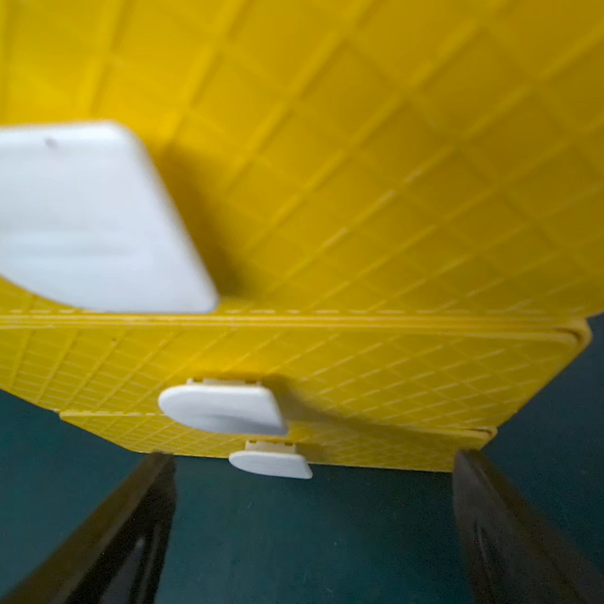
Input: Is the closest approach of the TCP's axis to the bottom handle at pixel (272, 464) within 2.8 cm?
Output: No
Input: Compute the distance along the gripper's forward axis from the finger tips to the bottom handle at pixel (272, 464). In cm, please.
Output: 5.4 cm
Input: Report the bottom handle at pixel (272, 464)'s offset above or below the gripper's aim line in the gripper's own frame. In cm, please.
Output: Down by 6.4 cm
